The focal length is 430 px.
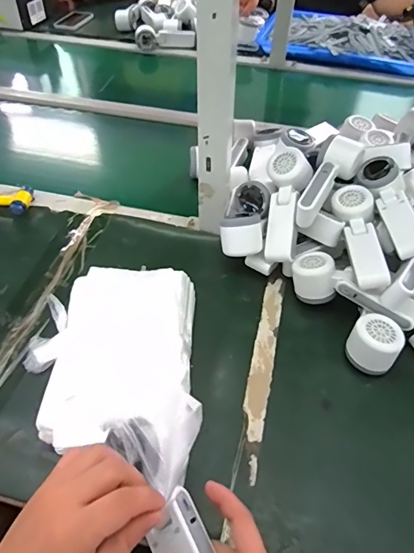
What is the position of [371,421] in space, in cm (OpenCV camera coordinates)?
(19.0, 16.6, 50.8)

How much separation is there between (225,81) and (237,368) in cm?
35.7

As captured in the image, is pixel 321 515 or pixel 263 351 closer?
pixel 321 515

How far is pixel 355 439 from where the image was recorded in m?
0.50

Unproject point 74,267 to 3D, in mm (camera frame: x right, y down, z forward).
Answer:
(-196, -14, 636)

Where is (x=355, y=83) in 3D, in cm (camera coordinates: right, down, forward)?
(41.3, -53.5, 112.9)

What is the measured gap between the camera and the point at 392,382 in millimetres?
535

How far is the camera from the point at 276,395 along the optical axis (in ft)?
1.73

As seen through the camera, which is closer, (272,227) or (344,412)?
(344,412)

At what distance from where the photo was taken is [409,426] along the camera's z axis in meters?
0.50

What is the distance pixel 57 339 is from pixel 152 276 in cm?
14.7

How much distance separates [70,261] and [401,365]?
484 mm

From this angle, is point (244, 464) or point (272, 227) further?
point (272, 227)

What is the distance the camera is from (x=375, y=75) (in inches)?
43.25

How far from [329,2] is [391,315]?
1.47 m

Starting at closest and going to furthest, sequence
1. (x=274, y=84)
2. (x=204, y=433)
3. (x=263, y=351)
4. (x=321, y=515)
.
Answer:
(x=321, y=515), (x=204, y=433), (x=263, y=351), (x=274, y=84)

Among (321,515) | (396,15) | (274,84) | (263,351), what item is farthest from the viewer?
(396,15)

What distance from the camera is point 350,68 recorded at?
109.2cm

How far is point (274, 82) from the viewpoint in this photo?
114.7 centimetres

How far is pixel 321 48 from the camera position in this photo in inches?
42.57

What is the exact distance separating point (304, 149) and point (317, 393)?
15.41 inches

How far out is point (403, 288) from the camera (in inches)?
19.64

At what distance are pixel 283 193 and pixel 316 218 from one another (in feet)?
0.20
